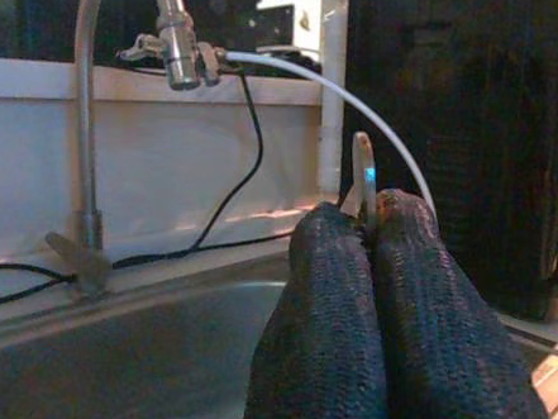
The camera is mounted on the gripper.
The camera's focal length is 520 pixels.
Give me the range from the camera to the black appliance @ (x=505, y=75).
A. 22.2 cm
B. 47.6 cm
B
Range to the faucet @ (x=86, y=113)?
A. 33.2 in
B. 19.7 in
B
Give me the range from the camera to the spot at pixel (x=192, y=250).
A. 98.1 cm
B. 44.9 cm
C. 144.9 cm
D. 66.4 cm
D
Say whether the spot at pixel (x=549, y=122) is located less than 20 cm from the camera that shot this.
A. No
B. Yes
A
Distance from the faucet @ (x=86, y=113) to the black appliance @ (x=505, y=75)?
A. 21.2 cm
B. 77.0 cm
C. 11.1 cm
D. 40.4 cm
D
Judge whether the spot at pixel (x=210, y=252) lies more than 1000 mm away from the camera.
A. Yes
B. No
B
